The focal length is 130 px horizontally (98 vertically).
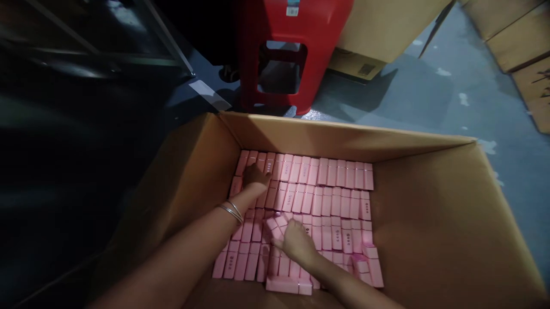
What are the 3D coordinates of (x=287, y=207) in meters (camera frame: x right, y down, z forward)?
(0.057, 0.220, 0.439)

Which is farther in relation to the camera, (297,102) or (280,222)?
(297,102)

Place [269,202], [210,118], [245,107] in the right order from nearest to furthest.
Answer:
[210,118] → [269,202] → [245,107]

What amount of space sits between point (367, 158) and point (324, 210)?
0.259 meters

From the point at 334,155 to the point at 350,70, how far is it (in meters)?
0.760

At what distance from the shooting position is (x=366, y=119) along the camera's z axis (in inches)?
29.28

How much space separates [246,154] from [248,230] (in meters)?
0.317

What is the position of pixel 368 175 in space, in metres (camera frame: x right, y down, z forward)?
(0.335, 0.082, 0.452)

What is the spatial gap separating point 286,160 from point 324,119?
0.464 metres

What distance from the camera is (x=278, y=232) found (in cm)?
38.4

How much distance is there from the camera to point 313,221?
42.7 centimetres

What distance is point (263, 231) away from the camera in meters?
0.413

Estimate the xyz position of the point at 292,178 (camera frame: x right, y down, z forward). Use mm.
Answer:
(75, 96, 443)

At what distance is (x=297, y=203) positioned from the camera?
444mm

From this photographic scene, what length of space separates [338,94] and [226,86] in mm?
659

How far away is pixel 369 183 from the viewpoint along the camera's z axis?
1.455ft

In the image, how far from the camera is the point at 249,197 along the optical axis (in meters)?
0.286

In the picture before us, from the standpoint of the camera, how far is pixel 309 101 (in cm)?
67.5

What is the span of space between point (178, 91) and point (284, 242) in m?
1.041

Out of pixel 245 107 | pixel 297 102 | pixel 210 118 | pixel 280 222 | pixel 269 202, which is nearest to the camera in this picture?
pixel 210 118

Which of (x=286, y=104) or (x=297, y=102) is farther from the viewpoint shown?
(x=286, y=104)

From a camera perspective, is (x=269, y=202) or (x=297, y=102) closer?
(x=269, y=202)

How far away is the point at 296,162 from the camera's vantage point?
1.498ft
